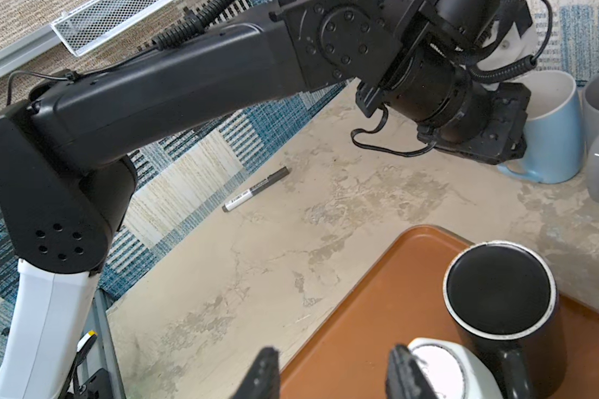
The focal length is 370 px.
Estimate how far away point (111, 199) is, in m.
0.299
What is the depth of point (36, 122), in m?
0.248
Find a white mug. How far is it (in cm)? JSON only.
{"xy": [460, 379], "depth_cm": 22.8}
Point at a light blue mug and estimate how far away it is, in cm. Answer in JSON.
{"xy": [551, 162], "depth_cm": 41.6}
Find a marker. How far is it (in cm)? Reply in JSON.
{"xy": [276, 177], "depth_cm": 72.2}
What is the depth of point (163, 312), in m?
0.588
